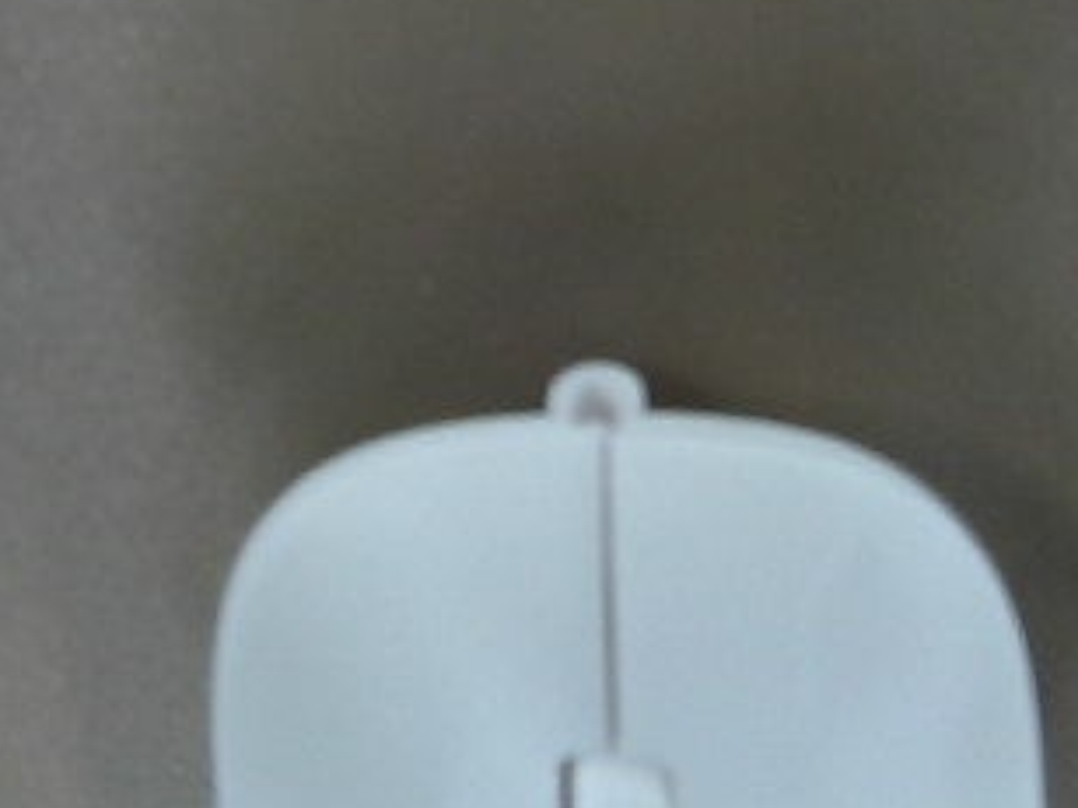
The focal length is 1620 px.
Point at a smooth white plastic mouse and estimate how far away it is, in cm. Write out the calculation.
Location: (631, 715)
Edges: (215, 715), (1037, 715)
Span in pixels = 1037 - 215 = 822 px
Actual span: about 5.6 cm
Distance from the camera = focal length * actual span / span in pixels = 1620 * 5.6 / 822 = 11.0 cm
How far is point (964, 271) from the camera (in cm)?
10.6
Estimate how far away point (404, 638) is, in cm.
10.9
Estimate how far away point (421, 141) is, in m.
0.10
